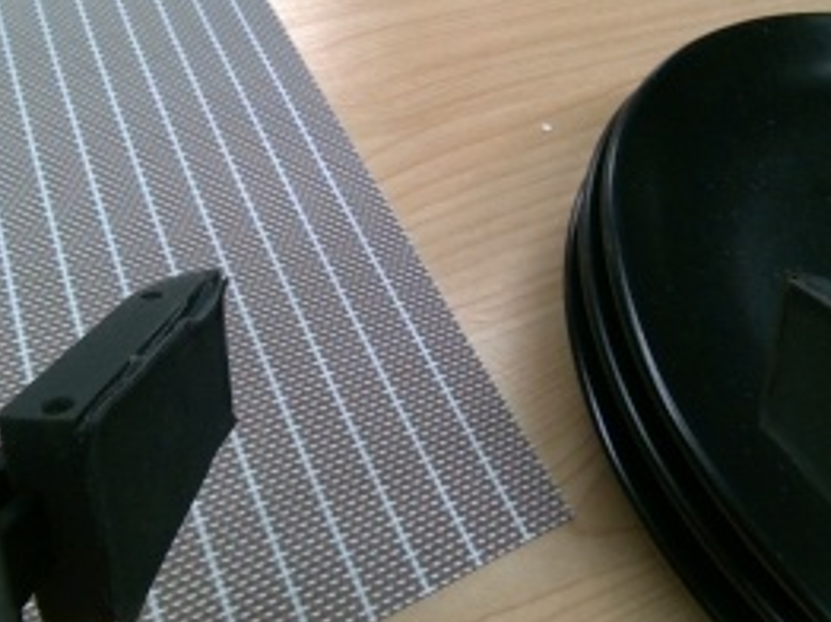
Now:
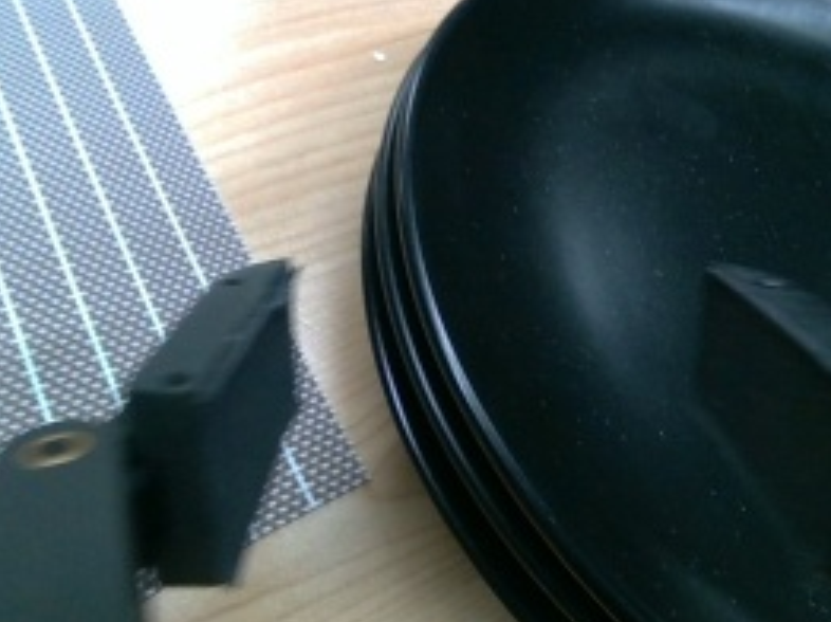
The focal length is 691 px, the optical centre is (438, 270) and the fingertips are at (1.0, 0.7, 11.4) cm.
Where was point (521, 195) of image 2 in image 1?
[704, 258]
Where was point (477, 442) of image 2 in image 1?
[690, 467]
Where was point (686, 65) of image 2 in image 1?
out of view
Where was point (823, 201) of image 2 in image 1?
out of view
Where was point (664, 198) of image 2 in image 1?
out of view
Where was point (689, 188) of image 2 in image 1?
out of view
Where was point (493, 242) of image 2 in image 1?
[684, 303]
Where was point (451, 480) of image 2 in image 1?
[665, 510]
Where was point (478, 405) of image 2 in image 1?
[690, 434]
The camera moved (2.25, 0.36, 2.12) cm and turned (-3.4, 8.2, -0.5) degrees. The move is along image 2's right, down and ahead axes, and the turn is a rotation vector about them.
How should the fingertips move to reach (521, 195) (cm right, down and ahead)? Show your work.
Match in image 1: (704, 258)
Lens distortion: small
Without the rotation = (704, 258) rotated by (3.4, -8.2, 0.5) degrees = (596, 220)
Disparity in x = 596 - 521 = 75 px
Pixels from centre = 596 - 438 = 158 px
Depth = (focal length × move right - pixels from centre × move ahead) / disparity = (691 × 2.25 - 158 × 2.12) / 75 = (1554.75 - 334.96) / 75 = 1219.79 / 75 = 16.3 cm
Right of the camera = (x - centre x) × depth / focal length = (521 - 438) × 16.3 / 691 = 2.0 cm
Down from the camera = (y - centre y) × depth / focal length = (195 - 270) × 16.3 / 691 = -1.8 cm
From the fingertips = (right, down, depth) - fingertips = (2.0, -1.8, 16.3) - (1.0, 0.7, 11.4) = (1.0, -2.5, 4.9) cm
Would closing now pinch that exact spot? no
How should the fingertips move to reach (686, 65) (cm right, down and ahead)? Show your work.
Match in image 1: out of view, so can't triangulate
Estimated depth ≈ 20.2 cm
Right of the camera = (x - centre x) × depth / focal length = (686 - 438) × 20.2 / 691 = 7.2 cm
Down from the camera = (y - centre y) × depth / focal length = (65 - 270) × 20.2 / 691 = -6.0 cm
From the fingertips = (right, down, depth) - fingertips = (7.2, -6.0, 20.2) - (1.0, 0.7, 11.4) = (6.2, -6.7, 8.8) cm
Would closing now pinch that exact spot? no
